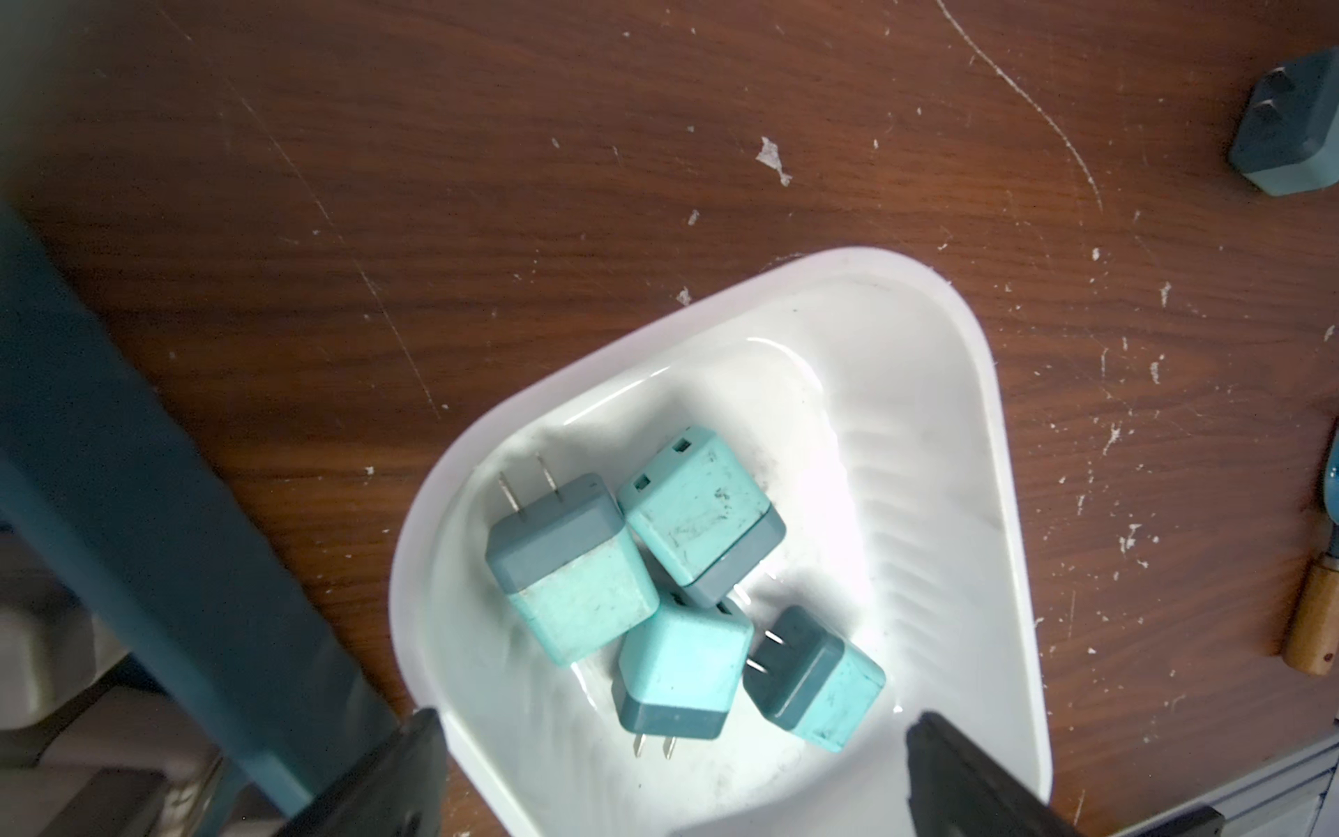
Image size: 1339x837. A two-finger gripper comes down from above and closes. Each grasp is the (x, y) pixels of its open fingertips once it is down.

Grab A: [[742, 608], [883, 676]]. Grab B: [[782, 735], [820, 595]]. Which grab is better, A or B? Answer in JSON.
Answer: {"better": "B", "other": "blocked"}

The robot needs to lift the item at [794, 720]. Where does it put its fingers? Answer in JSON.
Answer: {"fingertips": [[726, 721], [876, 629]]}

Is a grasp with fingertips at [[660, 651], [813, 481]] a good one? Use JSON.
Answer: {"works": false, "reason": "finger_hits_object"}

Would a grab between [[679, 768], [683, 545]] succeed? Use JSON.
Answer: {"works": false, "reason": "finger_hits_object"}

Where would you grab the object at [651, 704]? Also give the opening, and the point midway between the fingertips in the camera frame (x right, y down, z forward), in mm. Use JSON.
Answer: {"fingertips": [[625, 439], [763, 604]], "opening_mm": 86, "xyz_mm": [12, 34, 175]}

